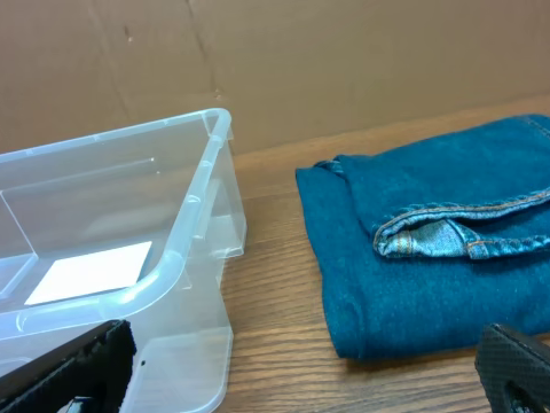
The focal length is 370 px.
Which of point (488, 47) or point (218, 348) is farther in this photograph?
point (488, 47)

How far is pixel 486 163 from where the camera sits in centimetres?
36.9

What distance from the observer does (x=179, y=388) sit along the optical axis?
10.04 inches

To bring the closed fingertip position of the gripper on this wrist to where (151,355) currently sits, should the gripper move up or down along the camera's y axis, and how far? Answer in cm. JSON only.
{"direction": "down", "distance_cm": 5.6}

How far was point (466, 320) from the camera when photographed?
0.245 m

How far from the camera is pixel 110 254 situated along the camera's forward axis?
18.02 inches

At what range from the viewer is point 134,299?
184mm

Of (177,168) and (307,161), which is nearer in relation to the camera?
(177,168)

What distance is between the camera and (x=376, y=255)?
288mm

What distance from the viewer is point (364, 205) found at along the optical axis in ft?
1.046

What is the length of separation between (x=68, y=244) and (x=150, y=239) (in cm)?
11.4

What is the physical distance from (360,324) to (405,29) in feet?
1.513

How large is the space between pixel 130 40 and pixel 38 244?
310 mm

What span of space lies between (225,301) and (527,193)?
0.286 m

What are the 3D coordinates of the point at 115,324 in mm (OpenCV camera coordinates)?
(-38, 28, 91)

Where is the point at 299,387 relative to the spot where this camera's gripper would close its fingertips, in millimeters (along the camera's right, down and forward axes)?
(11, 97, 174)

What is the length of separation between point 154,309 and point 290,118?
46.6 cm

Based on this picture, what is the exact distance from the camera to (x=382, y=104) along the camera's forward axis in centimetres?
59.0

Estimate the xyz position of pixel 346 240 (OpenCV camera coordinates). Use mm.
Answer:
(61, 28, 308)

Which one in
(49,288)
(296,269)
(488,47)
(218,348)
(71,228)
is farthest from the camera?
(488,47)

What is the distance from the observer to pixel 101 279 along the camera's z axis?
16.56 inches

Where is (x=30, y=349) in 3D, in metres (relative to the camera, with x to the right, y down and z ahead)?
(-0.124, 0.073, 0.199)

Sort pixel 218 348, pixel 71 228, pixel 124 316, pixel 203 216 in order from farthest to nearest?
pixel 71 228 > pixel 218 348 > pixel 203 216 > pixel 124 316

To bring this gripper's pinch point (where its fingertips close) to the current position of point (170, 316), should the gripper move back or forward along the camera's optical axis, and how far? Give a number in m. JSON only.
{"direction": "forward", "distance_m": 0.128}

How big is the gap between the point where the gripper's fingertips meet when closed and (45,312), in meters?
0.155

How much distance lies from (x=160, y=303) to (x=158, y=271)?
1.7 cm

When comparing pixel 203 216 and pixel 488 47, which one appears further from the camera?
pixel 488 47
